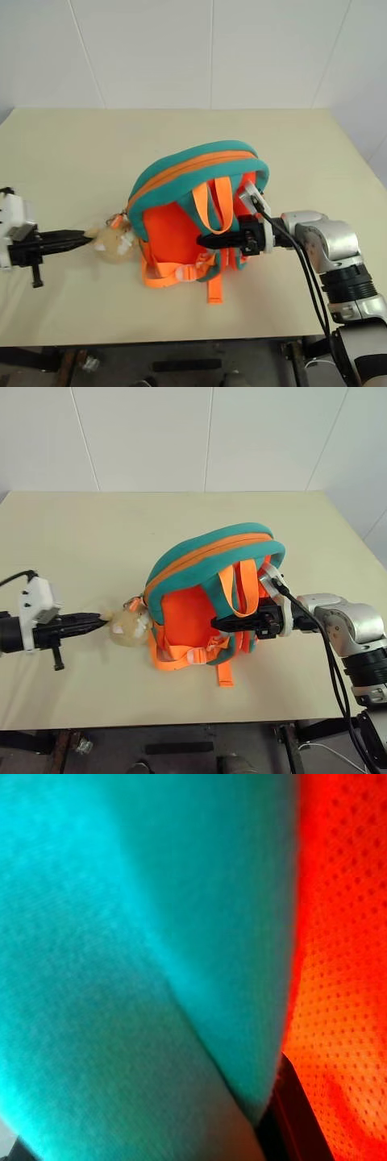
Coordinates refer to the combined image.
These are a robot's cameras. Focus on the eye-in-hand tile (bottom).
From the lens, the point at (259, 864) is about 59 millimeters away.
The real-world distance between the point at (221, 789) and the point at (189, 868) is approximately 13 millimeters.
The image puts the point at (291, 1108) at a depth of 66 millimeters.
The camera is separated from the point at (221, 789) by 51 millimeters.
In camera coordinates, the point at (240, 1095) has a depth of 62 millimeters.
Measured in 3D, the distance from the point at (240, 1095) to the point at (300, 1123) is 15 millimeters.
In this image, the depth of the point at (189, 868) is roughly 57 millimeters.
